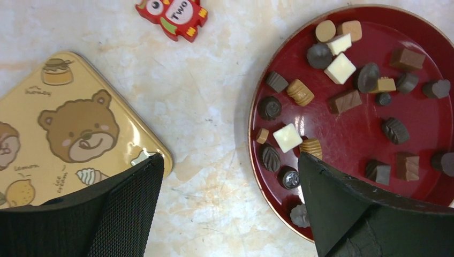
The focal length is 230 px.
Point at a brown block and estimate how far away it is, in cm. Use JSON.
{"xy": [346, 101], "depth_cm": 28.2}
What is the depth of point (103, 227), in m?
0.078
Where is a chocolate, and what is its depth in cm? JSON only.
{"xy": [270, 106], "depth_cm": 27.1}
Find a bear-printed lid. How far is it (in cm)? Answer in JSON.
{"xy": [76, 137], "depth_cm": 25.7}
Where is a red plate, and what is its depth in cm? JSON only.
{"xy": [347, 132], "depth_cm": 30.0}
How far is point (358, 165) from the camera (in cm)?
30.5
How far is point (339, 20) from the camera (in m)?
0.281
